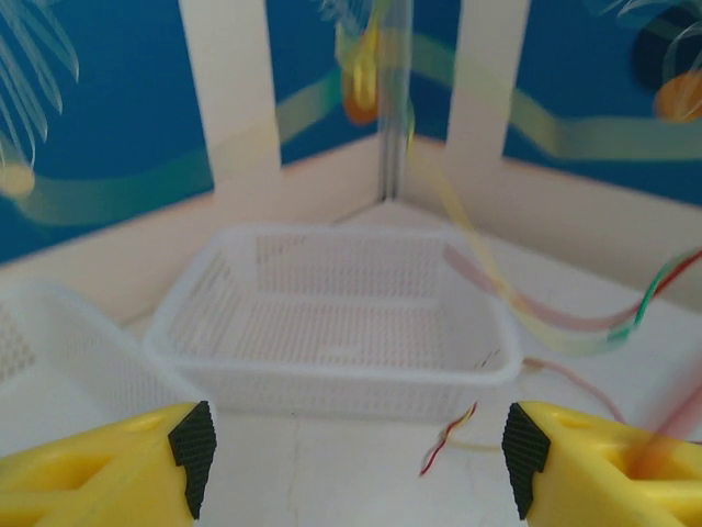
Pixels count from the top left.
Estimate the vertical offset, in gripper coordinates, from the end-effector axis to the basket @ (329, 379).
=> 6.9 in down.
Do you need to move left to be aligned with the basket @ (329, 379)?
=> Yes.
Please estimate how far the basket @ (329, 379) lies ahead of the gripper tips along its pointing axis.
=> Roughly 8.6 in.
